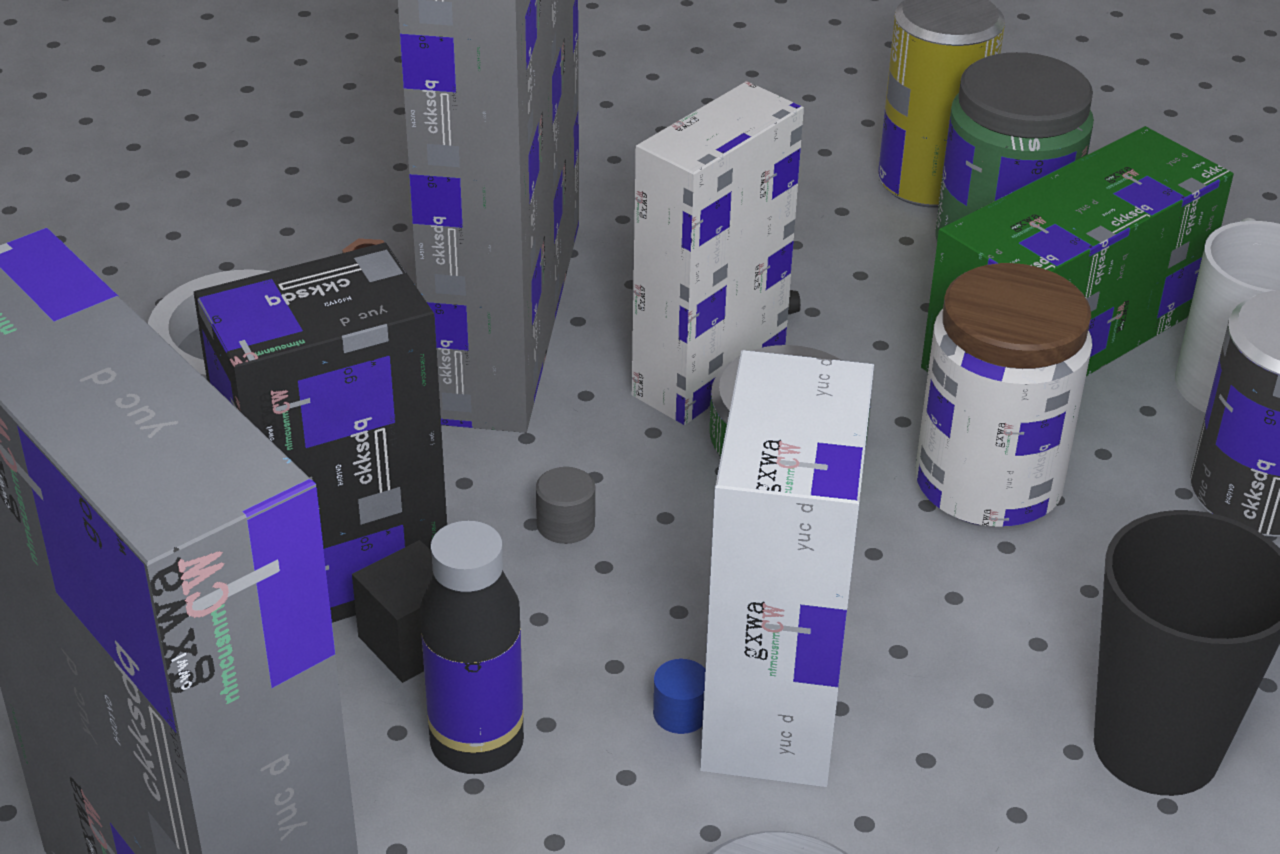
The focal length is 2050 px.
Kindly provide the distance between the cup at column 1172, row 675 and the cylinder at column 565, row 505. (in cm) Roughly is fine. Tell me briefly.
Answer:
It comes to 32 centimetres.
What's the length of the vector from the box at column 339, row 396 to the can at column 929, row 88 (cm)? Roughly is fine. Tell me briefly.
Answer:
It comes to 48 centimetres.
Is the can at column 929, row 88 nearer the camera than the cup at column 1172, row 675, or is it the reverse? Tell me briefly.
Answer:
It's the cup.
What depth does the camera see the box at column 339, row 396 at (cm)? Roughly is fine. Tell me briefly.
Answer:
Depth: 92 centimetres.
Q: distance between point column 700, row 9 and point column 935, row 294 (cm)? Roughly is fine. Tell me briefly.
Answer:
44 centimetres or so.
